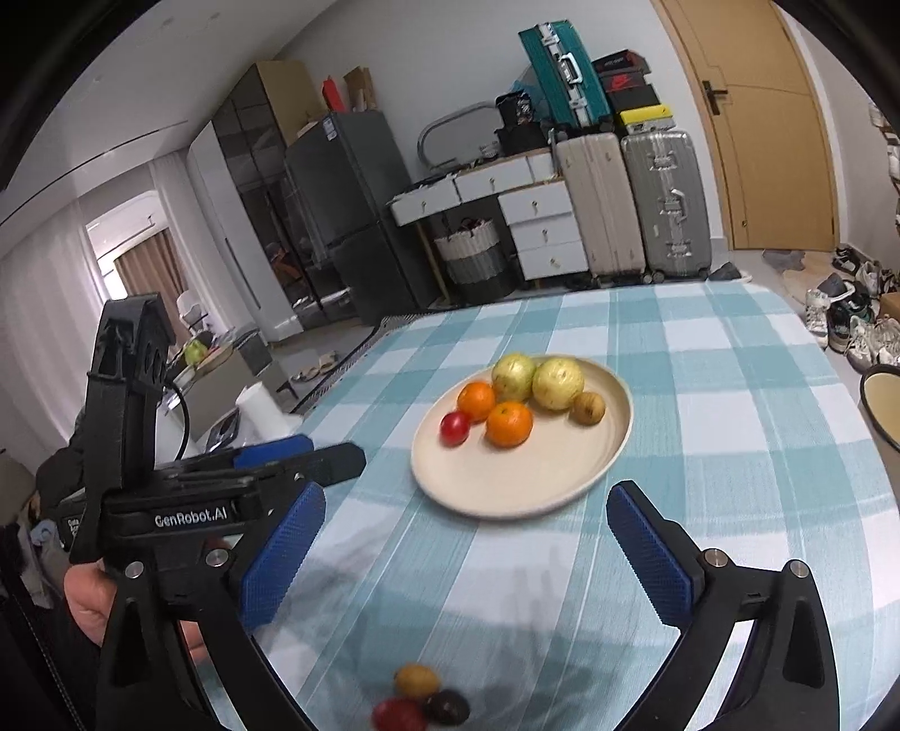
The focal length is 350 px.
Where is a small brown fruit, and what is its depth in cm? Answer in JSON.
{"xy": [589, 407], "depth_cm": 30.7}
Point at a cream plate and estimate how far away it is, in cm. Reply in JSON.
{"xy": [539, 477], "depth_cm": 29.2}
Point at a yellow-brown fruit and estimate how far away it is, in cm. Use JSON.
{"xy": [417, 680], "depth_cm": 15.7}
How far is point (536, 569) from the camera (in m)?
0.226
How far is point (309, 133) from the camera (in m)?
1.717
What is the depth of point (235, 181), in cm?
227.9
